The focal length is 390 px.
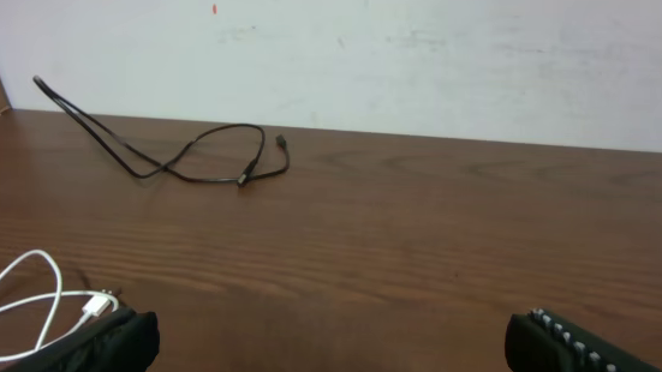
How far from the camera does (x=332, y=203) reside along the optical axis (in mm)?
439

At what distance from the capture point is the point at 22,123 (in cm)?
58.8

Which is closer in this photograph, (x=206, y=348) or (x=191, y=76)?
(x=206, y=348)

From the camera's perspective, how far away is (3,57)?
586mm

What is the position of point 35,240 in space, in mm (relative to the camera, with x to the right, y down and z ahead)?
(-276, 51, 363)

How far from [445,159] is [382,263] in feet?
0.809

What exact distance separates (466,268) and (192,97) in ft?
1.522

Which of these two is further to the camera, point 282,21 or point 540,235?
point 282,21

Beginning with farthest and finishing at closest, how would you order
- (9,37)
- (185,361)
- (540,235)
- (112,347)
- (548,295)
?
1. (9,37)
2. (540,235)
3. (548,295)
4. (185,361)
5. (112,347)

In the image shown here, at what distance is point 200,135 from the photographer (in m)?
0.577

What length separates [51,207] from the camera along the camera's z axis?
40.9 cm

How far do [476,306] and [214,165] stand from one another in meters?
0.349

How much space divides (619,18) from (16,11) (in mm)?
828

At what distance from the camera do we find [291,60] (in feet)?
1.851

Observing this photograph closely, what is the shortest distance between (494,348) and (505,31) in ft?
1.406

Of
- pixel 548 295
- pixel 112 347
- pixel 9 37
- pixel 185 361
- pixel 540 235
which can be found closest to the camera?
pixel 112 347

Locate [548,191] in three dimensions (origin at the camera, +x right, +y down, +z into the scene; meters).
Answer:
(0.272, 0.007, 0.482)

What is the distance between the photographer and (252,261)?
352 millimetres

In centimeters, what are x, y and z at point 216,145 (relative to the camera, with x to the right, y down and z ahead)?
(-16.0, -5.6, 54.9)

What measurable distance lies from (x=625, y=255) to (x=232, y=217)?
1.309 ft

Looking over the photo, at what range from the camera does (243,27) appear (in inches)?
21.47

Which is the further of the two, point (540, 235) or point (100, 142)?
point (100, 142)

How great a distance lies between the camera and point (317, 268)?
347mm
